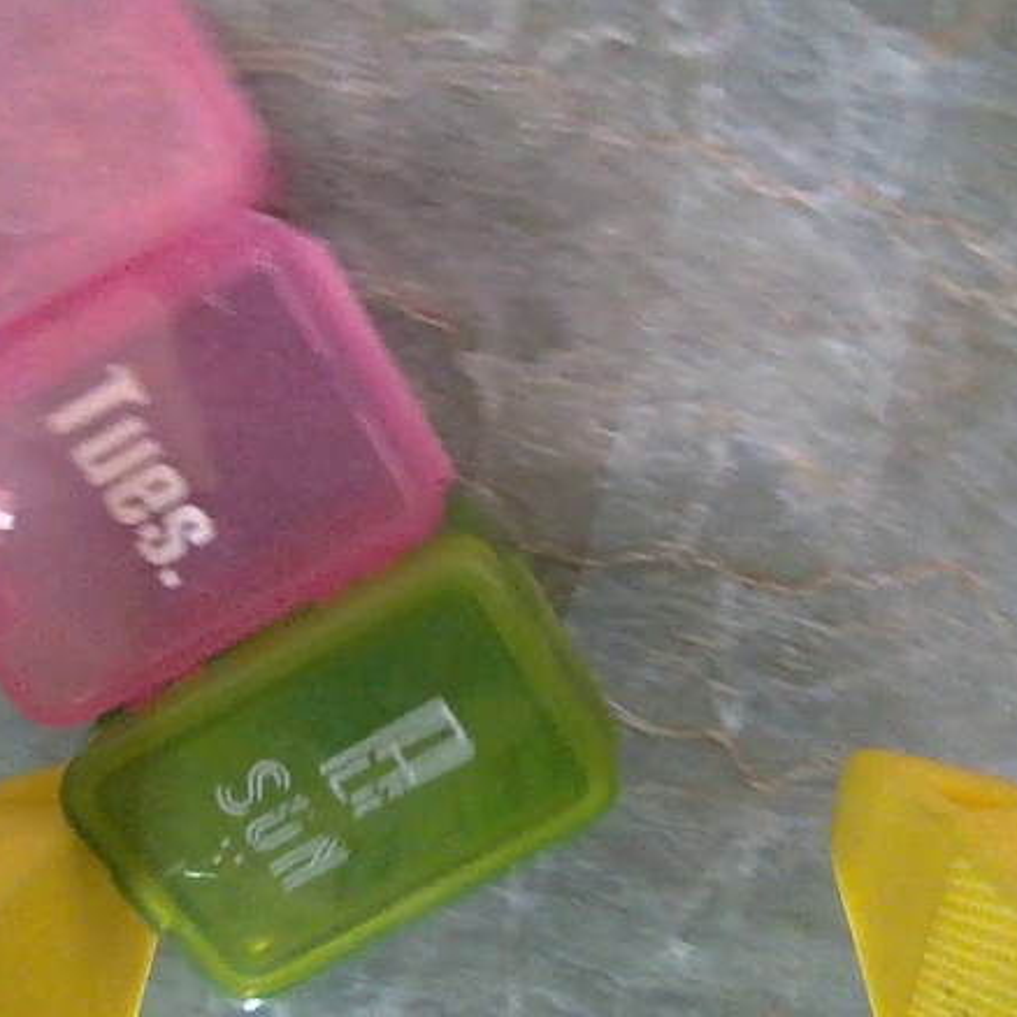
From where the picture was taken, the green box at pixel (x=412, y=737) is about 0.073 m away.
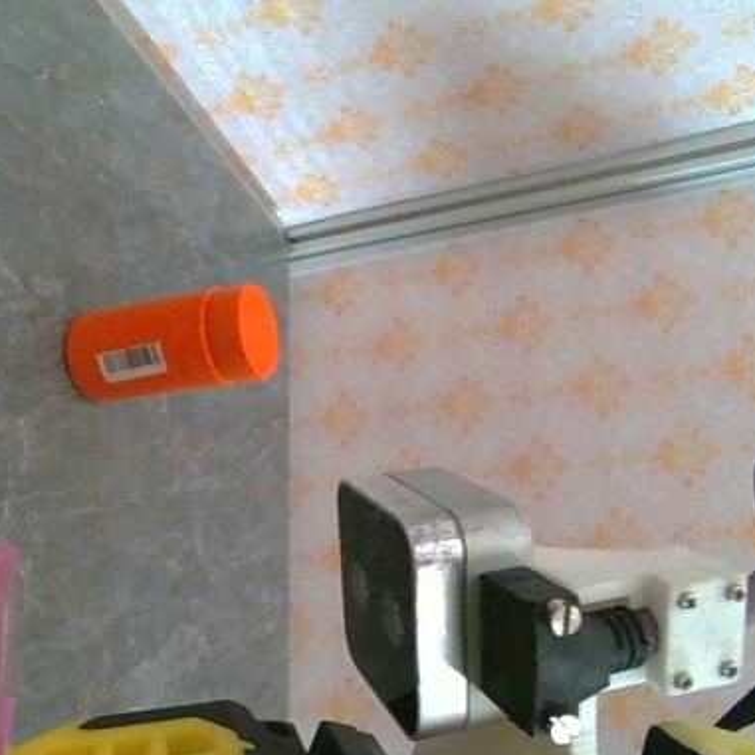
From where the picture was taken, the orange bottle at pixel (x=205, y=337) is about 0.401 m away.
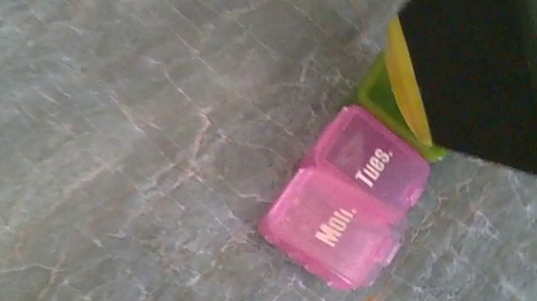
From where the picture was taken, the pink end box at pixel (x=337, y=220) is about 0.169 m away.
